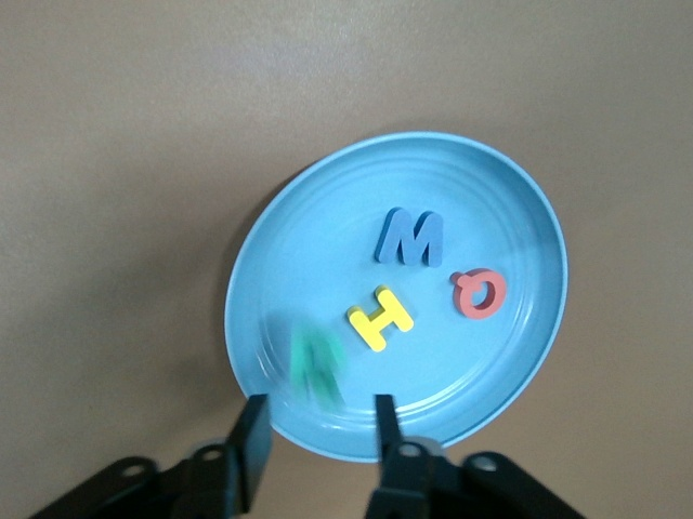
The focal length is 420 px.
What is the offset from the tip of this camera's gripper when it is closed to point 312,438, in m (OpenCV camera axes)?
(-0.011, 0.046, 0.085)

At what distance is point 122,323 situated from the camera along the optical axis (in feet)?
0.736

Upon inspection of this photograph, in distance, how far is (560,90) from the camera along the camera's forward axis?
0.780 feet

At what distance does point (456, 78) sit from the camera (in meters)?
0.223

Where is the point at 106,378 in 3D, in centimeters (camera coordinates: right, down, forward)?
(-13.5, 6.6, 23.1)

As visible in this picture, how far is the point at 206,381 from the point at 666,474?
400mm

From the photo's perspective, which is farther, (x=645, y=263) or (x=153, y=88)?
(x=645, y=263)

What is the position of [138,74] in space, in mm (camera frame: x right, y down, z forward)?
(-97, -86, 191)

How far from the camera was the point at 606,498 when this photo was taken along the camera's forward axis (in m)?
0.359

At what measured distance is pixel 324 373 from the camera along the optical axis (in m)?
0.255

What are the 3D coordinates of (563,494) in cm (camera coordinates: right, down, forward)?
(17.9, 19.5, 34.5)

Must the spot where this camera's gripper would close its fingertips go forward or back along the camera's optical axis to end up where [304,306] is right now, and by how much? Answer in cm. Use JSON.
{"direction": "forward", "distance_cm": 7.7}

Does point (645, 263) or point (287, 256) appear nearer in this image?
point (287, 256)

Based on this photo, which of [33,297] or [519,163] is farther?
[519,163]

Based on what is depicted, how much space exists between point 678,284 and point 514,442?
166mm

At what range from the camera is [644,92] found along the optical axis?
249 millimetres

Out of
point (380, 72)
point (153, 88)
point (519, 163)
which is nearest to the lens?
point (153, 88)

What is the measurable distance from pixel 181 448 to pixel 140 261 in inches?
4.78

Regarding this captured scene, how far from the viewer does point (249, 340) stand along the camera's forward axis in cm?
22.6

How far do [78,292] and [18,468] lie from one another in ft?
0.374

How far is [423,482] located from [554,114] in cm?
22.2

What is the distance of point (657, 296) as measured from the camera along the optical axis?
0.989 ft

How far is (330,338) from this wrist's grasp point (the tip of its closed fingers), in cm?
8.8

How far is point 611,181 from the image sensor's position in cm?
26.3

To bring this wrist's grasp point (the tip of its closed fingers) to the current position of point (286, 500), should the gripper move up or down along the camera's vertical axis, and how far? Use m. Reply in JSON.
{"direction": "down", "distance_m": 0.104}

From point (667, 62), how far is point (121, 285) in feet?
1.102

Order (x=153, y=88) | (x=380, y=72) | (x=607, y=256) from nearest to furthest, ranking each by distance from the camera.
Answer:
(x=153, y=88) < (x=380, y=72) < (x=607, y=256)
